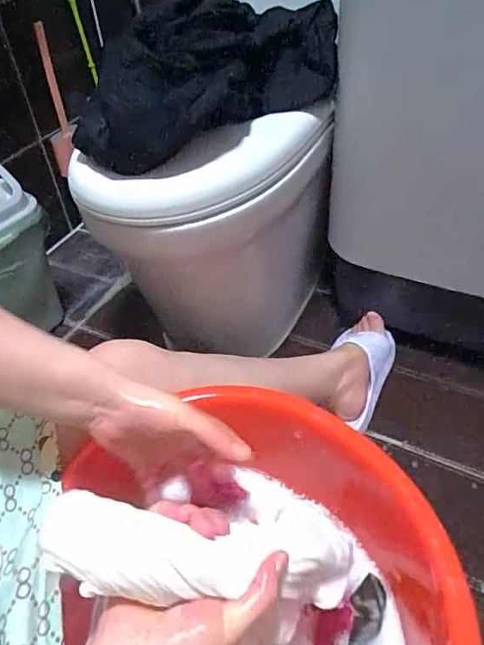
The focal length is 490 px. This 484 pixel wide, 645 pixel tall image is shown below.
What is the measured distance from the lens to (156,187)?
22.69 inches

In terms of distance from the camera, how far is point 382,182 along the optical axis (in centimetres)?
79.1

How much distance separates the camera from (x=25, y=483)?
0.461 meters

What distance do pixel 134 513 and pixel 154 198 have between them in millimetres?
369

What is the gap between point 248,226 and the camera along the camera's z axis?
2.997 ft

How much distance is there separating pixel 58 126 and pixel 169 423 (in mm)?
1024

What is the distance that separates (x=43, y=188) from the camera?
122.6cm

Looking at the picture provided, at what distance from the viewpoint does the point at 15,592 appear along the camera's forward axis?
402 millimetres

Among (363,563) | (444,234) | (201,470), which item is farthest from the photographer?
(444,234)

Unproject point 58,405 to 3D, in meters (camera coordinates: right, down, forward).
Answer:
(-0.148, 0.065, 0.387)

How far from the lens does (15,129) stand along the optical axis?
1129mm

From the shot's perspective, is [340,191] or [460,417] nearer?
[340,191]

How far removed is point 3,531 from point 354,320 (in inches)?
28.10

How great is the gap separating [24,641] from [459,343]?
78.7 centimetres

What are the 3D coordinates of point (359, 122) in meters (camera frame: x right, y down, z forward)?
(0.178, -0.307, 0.730)

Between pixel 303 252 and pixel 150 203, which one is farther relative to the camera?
pixel 303 252

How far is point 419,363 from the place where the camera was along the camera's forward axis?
94.0 cm

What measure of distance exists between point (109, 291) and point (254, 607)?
0.916 m

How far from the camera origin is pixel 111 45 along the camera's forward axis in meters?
1.264

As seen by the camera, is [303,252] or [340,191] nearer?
[340,191]

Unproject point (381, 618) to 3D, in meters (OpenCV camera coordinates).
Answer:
(0.125, 0.269, 0.505)

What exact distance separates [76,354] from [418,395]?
0.713m

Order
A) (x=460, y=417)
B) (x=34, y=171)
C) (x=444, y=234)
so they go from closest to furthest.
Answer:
(x=444, y=234)
(x=460, y=417)
(x=34, y=171)
